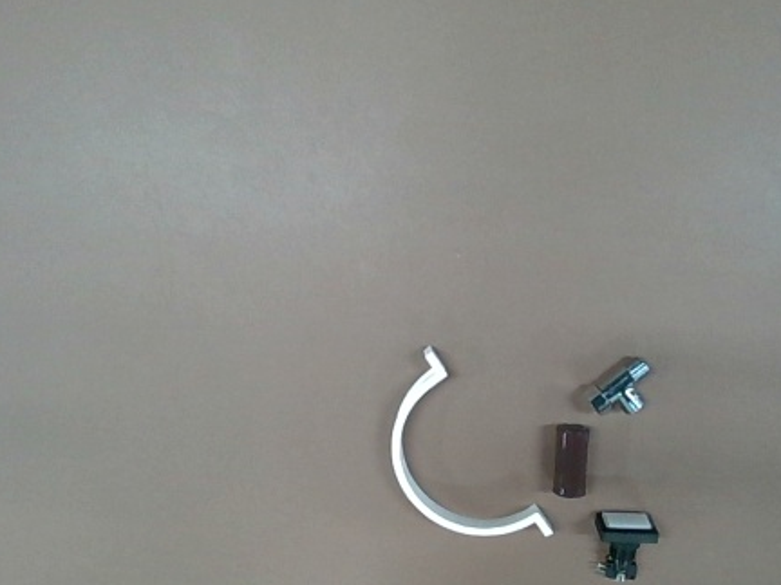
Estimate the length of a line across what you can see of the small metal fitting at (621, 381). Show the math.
Actual size ≈ 4.2 cm
Opposite edges: (621, 362), (621, 408)
Size in pixels = 408 - 362 = 46 px
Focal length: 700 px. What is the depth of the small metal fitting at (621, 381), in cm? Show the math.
Distance from the camera = focal length × actual size / size in pixels = 700 × 4.2 / 46 = 63.9 cm
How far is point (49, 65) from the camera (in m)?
0.579
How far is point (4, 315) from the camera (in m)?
0.623
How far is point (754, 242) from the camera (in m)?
0.591
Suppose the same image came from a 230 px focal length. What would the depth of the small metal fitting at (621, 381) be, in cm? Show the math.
Distance from the camera = focal length × actual size / size in pixels = 230 × 4.2 / 46 = 21.0 cm
